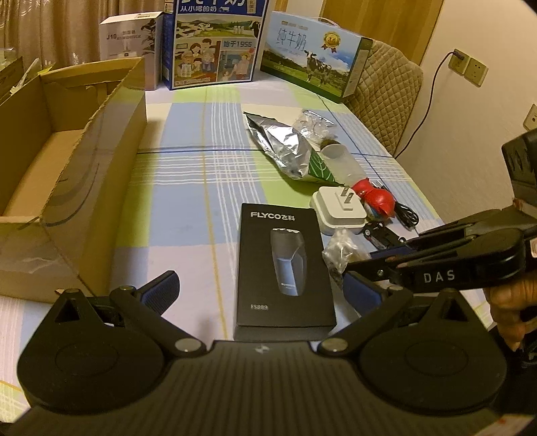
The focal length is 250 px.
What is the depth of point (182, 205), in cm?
29.7
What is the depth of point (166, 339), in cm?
6.1
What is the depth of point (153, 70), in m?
0.460
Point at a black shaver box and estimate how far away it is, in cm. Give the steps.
Pixel: (285, 268)
Opposite edges: (237, 271), (329, 276)
Span in the image = √((329 - 237)² + (276 - 271)²) = 92 px
Real span ≈ 7.9 cm
Depth = focal length × real span / span in the image = 250 × 7.9 / 92 = 21.5 cm
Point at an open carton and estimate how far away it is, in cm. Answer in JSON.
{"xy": [66, 174], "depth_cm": 12.7}
